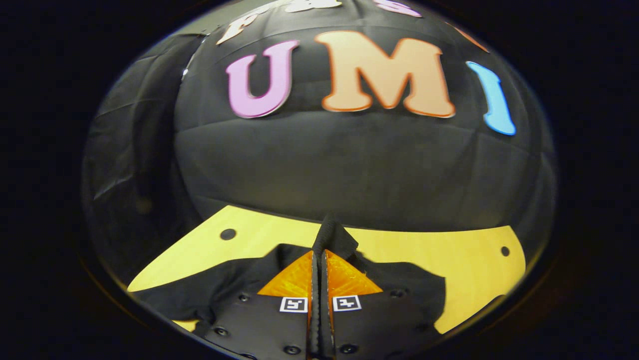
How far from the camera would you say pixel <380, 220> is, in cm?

45.1 centimetres

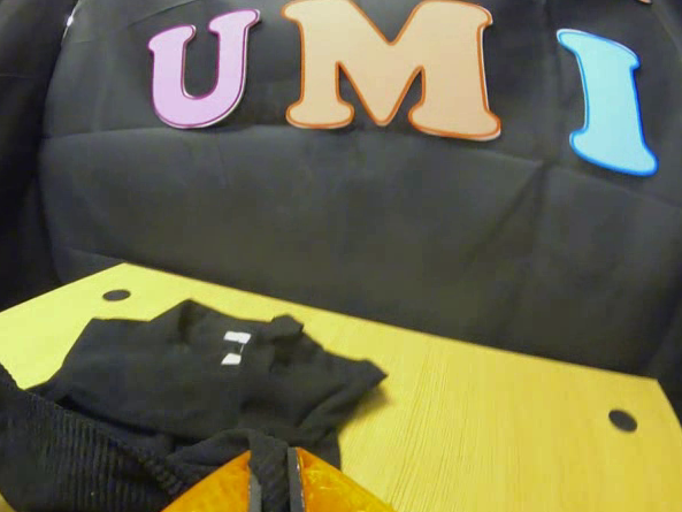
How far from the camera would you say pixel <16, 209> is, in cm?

71.7 centimetres

